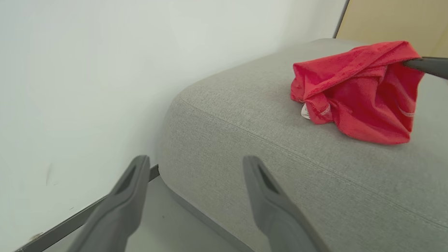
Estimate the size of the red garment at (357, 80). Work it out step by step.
Real span ≈ 12.4 cm
Edge pixels: (351, 136), (361, 46)
Span in the image = √((361 - 351)² + (136 - 46)²) = 91 px
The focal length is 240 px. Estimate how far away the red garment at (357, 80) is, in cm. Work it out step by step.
Distance from the camera = focal length · real span / span in the image = 240 · 12.4 / 91 = 32.7 cm
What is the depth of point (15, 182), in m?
0.402
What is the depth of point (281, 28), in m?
0.933
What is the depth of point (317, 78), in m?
0.353
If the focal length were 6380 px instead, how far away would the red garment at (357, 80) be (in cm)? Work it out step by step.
Distance from the camera = focal length · real span / span in the image = 6380 · 12.4 / 91 = 869.4 cm
